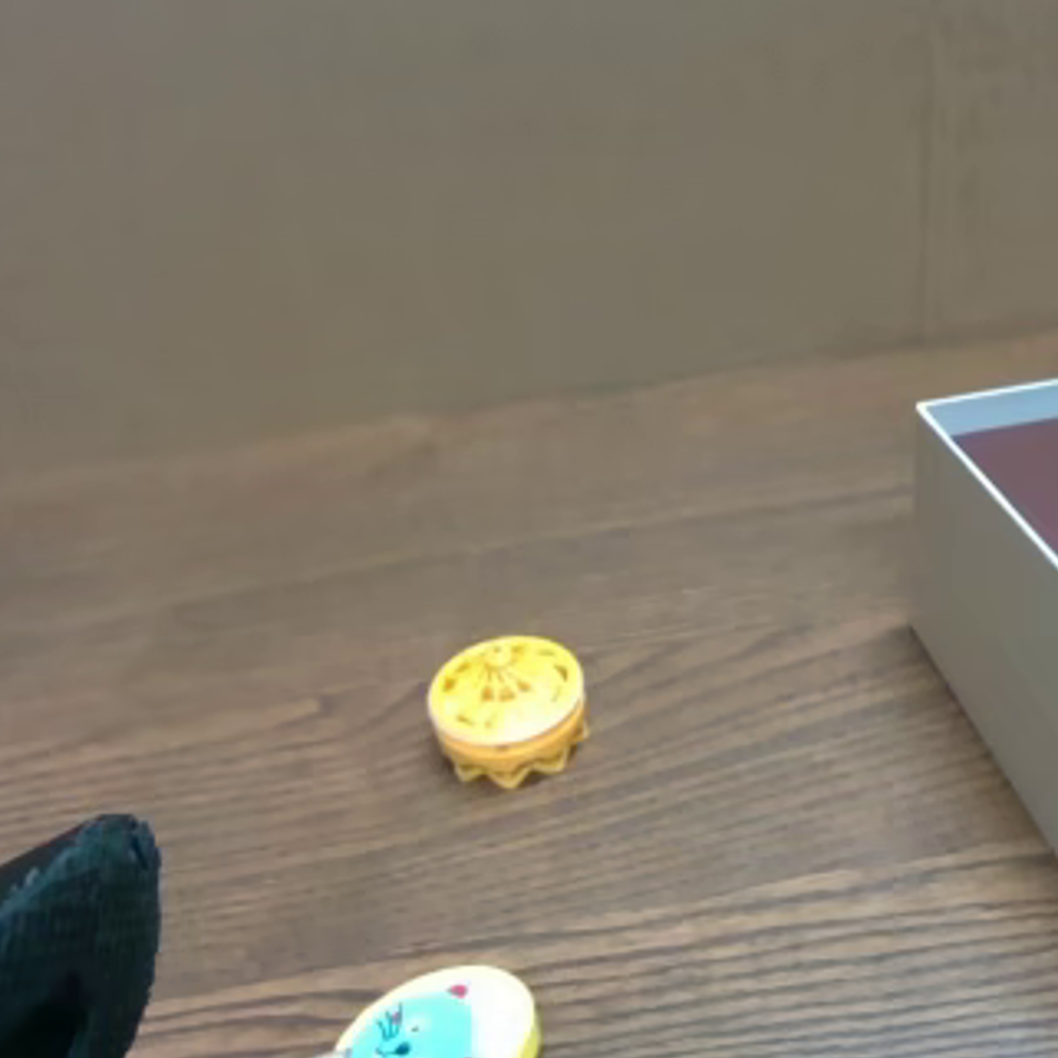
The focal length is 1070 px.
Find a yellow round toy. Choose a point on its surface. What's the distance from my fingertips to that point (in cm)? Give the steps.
Where the fingertips would meet: at (674, 874), depth: about 9.5 cm
Yellow round toy: at (509, 690), depth: about 34.8 cm
Ahead = object depth - fingertip depth = 34.8 - 9.5 = 25.3 cm
Right of the fingertips: about -5.6 cm
Down from the fingertips: about 3.0 cm
Distance = sqrt(ahead^2 + right^2 + down^2) = sqrt(25.3^2 + (-5.6)^2 + 3.0^2) = 26.1 cm
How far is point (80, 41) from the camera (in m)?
0.485
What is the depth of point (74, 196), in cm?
51.7
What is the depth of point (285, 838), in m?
0.332
